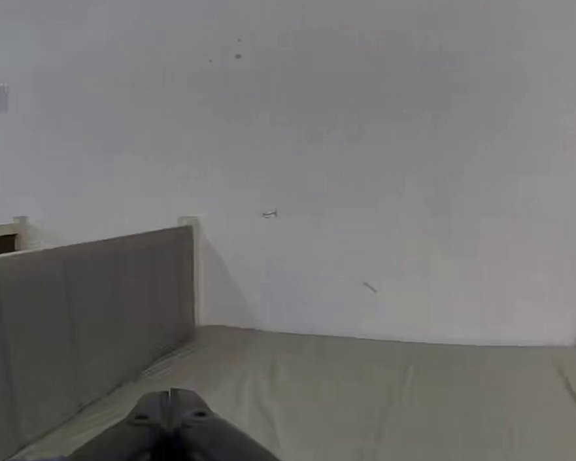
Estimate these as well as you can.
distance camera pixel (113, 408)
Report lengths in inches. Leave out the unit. 26.2
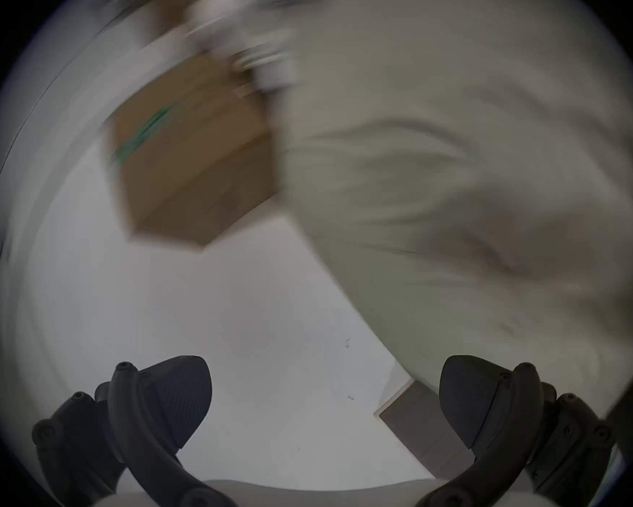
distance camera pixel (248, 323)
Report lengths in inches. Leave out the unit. 40.6
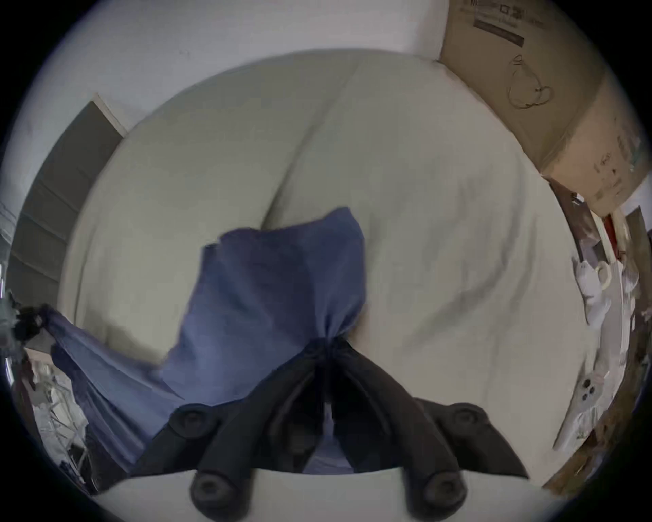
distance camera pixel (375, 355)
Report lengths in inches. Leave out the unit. 4.5
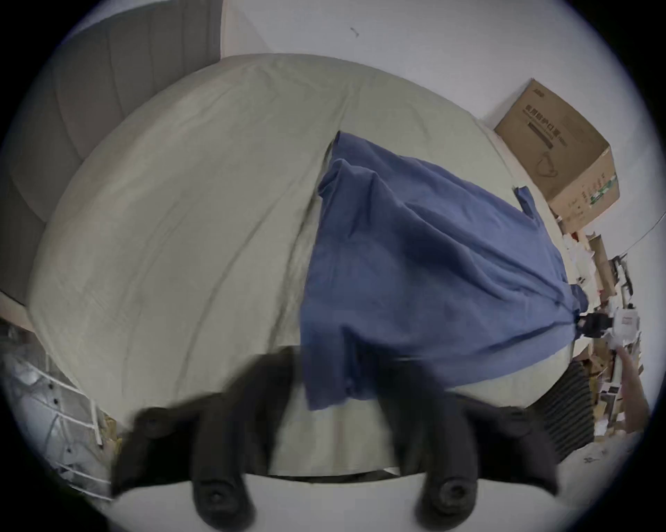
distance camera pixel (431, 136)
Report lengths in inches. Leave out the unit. 11.8
